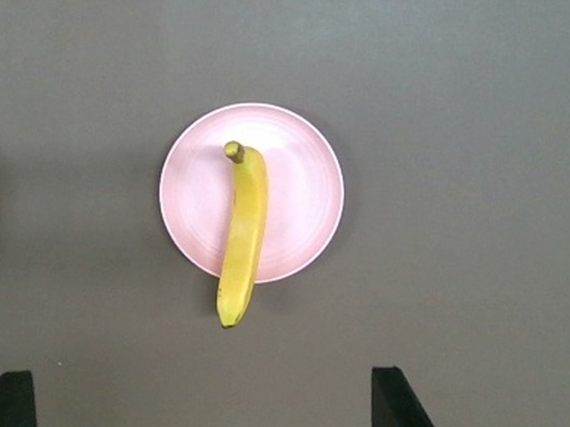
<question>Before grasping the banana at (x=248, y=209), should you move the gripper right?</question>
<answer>yep</answer>
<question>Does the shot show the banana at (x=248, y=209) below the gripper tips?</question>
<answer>nope</answer>
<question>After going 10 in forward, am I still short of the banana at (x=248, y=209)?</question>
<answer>yep</answer>
